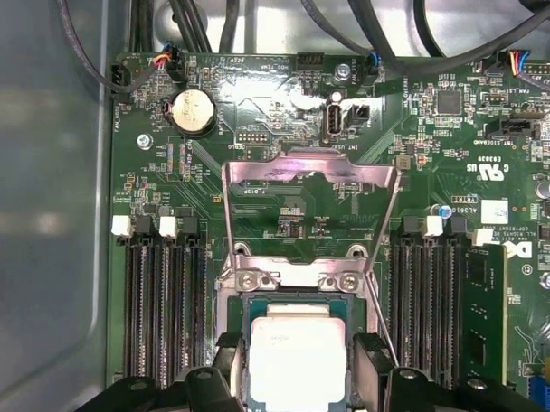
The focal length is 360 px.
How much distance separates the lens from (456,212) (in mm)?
173

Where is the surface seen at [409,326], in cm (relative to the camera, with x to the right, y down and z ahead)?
(6.4, 5.8, 16.9)

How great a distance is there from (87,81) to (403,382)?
0.555 feet

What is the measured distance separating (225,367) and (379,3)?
0.192 meters

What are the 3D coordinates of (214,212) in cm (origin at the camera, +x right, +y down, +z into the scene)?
(-2.9, 0.3, 17.4)

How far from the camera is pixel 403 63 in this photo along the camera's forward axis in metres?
0.159

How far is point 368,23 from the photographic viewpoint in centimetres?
13.3

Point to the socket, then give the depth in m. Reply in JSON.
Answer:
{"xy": [298, 277], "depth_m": 0.167}

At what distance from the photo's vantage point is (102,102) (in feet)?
0.558

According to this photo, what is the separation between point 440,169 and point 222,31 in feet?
0.442

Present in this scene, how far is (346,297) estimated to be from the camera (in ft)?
0.547

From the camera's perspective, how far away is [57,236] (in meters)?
0.138

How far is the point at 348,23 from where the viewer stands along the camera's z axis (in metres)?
0.190

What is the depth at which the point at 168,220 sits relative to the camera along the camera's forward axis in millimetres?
156

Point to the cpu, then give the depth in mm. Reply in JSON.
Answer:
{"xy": [298, 363], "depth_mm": 163}

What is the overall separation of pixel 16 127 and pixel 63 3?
0.177 feet

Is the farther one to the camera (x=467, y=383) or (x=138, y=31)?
(x=138, y=31)

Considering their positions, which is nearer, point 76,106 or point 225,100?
point 76,106

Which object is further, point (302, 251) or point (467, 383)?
point (302, 251)
